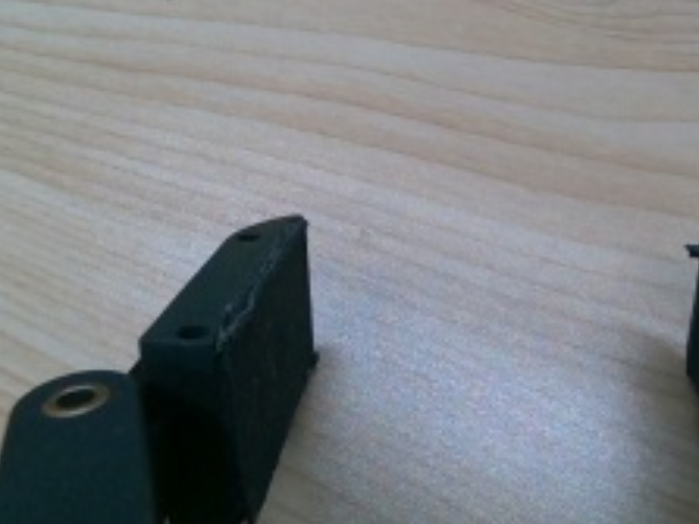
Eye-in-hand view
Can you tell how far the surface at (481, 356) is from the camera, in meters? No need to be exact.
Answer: 0.11
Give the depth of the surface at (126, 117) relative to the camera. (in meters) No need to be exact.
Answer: 0.14
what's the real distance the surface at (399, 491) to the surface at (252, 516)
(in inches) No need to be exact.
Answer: 1
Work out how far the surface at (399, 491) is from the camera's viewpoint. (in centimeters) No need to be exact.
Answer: 9
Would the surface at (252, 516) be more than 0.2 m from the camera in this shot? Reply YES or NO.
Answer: NO
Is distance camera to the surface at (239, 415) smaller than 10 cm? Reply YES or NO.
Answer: YES
